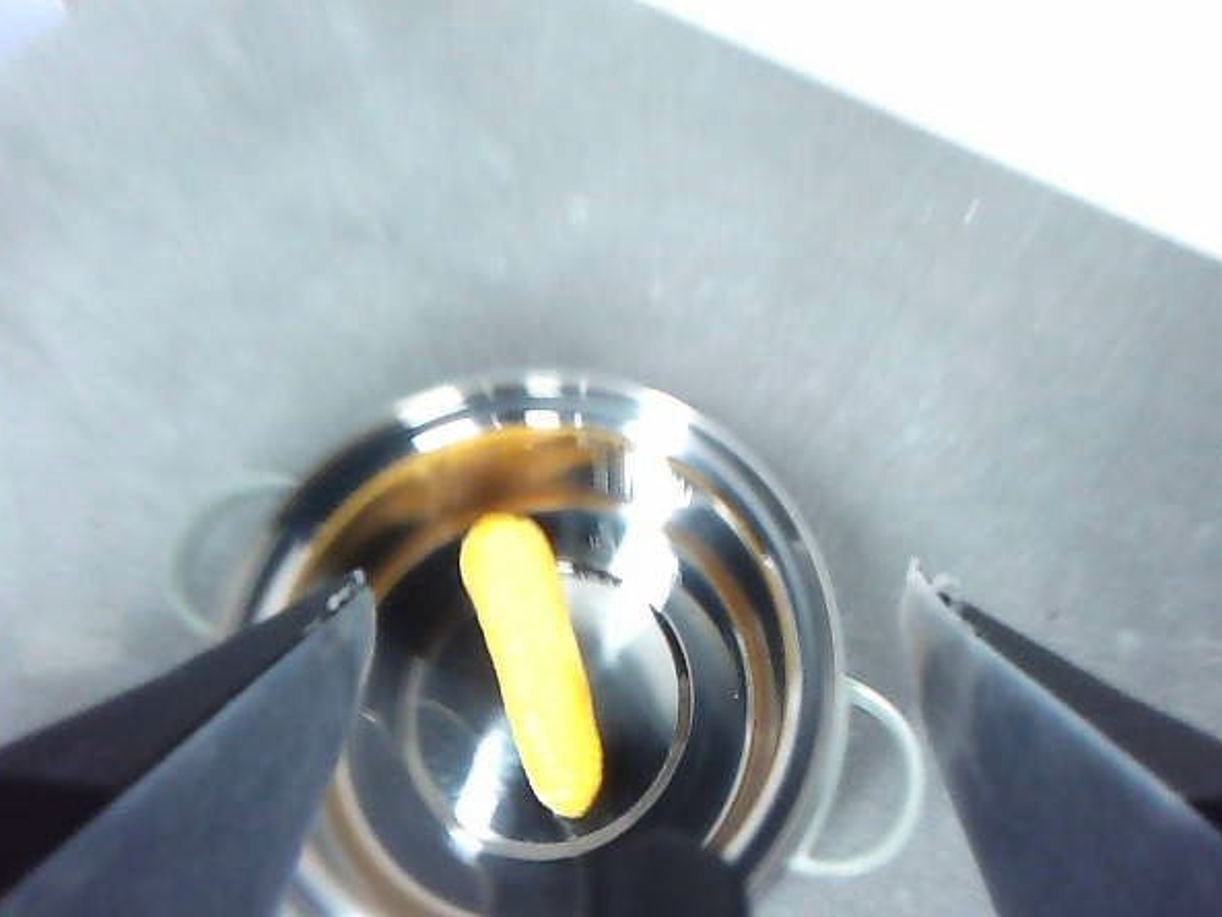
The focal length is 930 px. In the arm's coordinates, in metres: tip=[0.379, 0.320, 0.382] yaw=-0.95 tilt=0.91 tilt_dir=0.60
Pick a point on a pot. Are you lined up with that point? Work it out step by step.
Pot: pixel (775, 547)
Where the gripper would land, going straight down: (623, 885)
Gap right in the image: about 0.056 m
Gap up in the image: about 0.113 m
Image right, in the arm's axes = (cos(yaw), sin(yaw)) = (cos(-0.95), sin(-0.95)) = (0.582, -0.813)
Image up, in the arm's axes = (-sin(yaw), cos(yaw)) = (0.813, 0.582)
Move = gap right * image right + gap up * image up = 0.056 * (0.582, -0.813) + 0.113 * (0.813, 0.582) = (0.124, 0.020) m
Target = tip + move = (0.379, 0.320) + (0.124, 0.020) = (0.503, 0.340) m
Distance to move = sqrt(0.124^2 + 0.020^2) = 0.126 m
Lined up (within 0.02 m)? 0.126 >= 0.02, so no
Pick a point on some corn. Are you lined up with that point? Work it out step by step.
Corn: pixel (532, 658)
Where the gripper would land, going straight down: (623, 885)
Gap right in the image: about -0.042 m
Gap up in the image: about 0.078 m
Image right, in the arm's axes = (cos(yaw), sin(yaw)) = (cos(-0.95), sin(-0.95)) = (0.582, -0.813)
Image up, in the arm's axes = (-sin(yaw), cos(yaw)) = (0.813, 0.582)
Move = gap right * image right + gap up * image up = -0.042 * (0.582, -0.813) + 0.078 * (0.813, 0.582) = (0.039, 0.080) m
Target = tip + move = (0.379, 0.320) + (0.039, 0.080) = (0.418, 0.400) m
Distance to move = sqrt(0.039^2 + 0.080^2) = 0.089 m
Lined up (within 0.02 m)? 0.089 >= 0.02, so no
